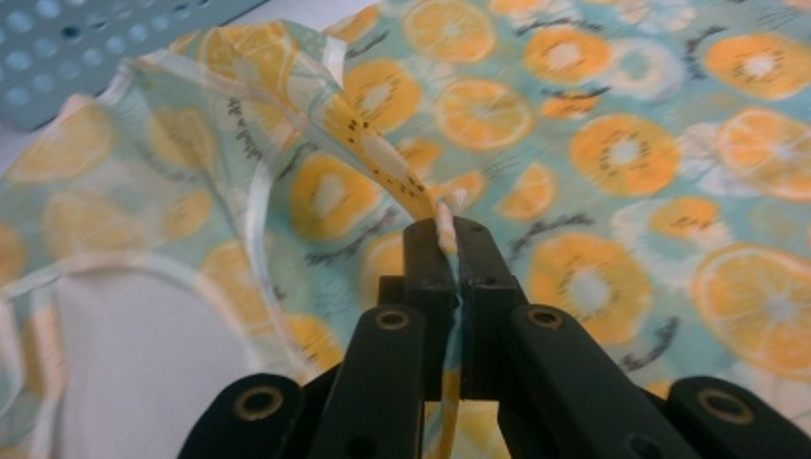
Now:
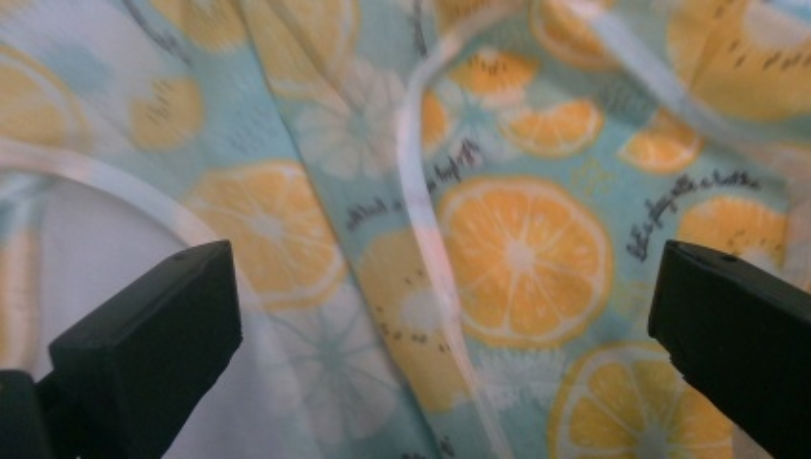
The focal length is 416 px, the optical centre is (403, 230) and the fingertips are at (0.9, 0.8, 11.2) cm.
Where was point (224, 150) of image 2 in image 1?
[224, 229]
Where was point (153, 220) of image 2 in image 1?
[179, 284]
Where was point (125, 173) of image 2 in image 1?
[163, 256]
